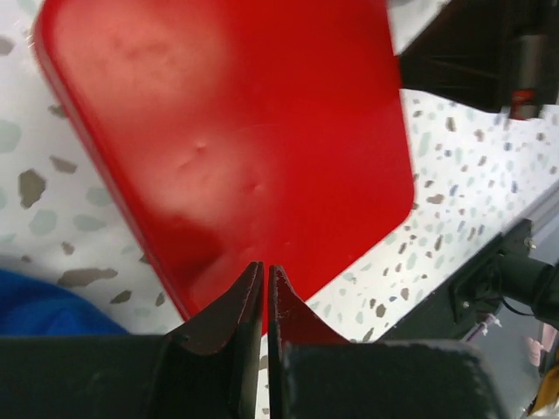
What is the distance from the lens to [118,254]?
0.698 ft

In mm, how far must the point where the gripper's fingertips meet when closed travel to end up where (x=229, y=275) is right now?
35

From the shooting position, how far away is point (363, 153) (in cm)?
21.0

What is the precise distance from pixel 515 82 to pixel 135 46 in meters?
0.173

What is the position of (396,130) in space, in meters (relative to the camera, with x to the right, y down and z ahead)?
(0.074, -0.054, 0.224)

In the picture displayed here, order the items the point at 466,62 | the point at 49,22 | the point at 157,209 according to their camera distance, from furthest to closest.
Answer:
the point at 466,62
the point at 157,209
the point at 49,22

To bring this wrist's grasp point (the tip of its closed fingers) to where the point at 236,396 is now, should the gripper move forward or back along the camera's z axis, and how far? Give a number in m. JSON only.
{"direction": "back", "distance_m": 0.091}

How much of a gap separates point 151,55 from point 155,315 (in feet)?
0.568

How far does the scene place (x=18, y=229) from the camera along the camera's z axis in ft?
0.595

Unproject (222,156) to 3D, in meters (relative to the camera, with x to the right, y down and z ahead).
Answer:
(-0.029, -0.026, 0.158)

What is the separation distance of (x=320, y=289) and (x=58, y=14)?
0.185 m

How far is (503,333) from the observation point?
0.582 meters

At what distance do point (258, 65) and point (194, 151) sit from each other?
51mm

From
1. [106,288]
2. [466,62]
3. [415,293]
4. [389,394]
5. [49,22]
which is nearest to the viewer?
[389,394]

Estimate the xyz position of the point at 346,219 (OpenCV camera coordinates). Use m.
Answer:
(0.039, 0.005, 0.215)

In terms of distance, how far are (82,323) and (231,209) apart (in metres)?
0.094

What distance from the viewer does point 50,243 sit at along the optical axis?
7.52 inches

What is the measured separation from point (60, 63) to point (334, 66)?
125 millimetres

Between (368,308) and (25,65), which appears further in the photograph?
(368,308)

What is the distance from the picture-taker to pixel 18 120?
170mm

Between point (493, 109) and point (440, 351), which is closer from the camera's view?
point (440, 351)

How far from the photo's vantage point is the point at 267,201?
0.586ft

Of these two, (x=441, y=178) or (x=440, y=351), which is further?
(x=441, y=178)

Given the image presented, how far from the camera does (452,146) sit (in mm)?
376

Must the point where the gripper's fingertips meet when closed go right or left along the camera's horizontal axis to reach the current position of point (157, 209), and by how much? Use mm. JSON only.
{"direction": "left", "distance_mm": 47}

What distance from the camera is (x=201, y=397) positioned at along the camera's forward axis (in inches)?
1.74

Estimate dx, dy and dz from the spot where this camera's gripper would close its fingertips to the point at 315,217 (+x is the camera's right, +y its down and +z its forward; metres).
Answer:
(0.026, -0.021, 0.052)
